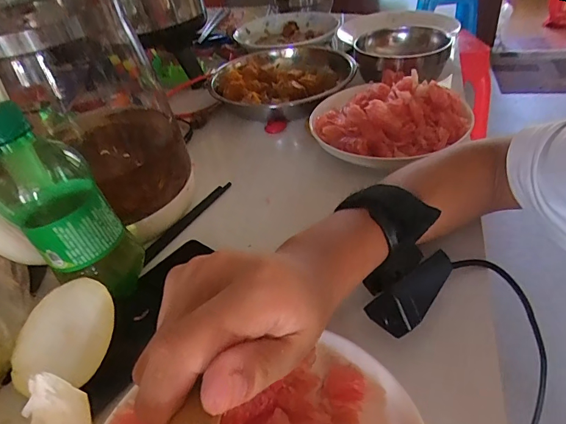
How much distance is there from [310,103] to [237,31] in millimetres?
351

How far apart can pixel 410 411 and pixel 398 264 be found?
89 millimetres

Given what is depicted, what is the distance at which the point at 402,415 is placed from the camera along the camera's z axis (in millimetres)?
208

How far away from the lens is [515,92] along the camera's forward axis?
171.3 centimetres

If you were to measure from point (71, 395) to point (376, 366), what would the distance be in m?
0.173

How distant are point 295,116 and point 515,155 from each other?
29.9cm

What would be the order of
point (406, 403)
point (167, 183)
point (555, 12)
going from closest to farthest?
point (406, 403)
point (167, 183)
point (555, 12)

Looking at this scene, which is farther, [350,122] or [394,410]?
[350,122]

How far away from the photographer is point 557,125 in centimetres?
26.8

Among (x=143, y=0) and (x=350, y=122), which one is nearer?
(x=350, y=122)

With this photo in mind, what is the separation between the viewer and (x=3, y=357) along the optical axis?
27.7cm

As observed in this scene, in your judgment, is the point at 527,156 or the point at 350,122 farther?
the point at 350,122

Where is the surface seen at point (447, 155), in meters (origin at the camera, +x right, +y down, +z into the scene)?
(0.134, -0.046, 0.317)

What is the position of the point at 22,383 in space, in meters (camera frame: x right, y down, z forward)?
(-0.170, 0.112, 0.268)

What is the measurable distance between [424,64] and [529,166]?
0.290 meters

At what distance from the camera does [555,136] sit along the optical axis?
26.2cm

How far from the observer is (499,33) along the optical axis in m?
1.922

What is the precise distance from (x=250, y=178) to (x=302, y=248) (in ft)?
1.173

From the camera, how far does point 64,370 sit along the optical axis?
0.871ft

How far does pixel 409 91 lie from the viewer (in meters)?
0.425

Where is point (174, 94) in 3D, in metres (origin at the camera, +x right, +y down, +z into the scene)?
(-0.180, -0.196, 0.675)

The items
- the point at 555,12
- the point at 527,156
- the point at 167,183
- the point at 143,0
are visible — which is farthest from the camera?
the point at 555,12

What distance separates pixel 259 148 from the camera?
548 millimetres
